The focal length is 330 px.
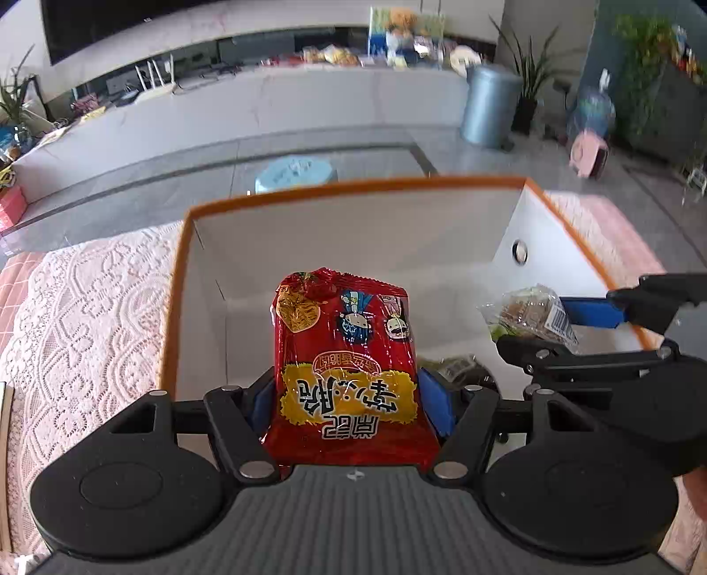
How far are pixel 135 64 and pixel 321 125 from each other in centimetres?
105.4

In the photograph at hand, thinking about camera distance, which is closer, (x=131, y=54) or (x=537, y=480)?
(x=537, y=480)

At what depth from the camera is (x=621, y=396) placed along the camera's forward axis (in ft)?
0.29

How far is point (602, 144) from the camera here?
1190mm

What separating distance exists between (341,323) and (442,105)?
5.389 ft

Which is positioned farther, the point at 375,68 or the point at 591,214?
the point at 375,68

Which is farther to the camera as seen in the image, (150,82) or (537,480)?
(150,82)

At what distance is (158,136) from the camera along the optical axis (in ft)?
3.98

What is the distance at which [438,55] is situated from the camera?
1.30m

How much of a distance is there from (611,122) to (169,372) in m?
2.60

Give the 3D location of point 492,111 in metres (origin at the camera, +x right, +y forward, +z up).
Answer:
(0.632, 1.261, 0.854)

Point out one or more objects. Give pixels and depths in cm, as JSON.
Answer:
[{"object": "red noodle bag", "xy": [345, 354], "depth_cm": 14.2}, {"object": "white box", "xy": [442, 266], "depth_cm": 33.8}]

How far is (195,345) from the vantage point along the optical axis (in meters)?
0.20

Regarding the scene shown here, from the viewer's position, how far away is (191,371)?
0.18m

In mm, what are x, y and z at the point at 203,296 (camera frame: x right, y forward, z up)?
(-115, 232, 0)

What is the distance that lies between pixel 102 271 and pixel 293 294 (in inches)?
13.42

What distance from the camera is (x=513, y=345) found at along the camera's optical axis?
16.6cm

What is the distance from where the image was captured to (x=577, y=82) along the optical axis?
156.1 cm
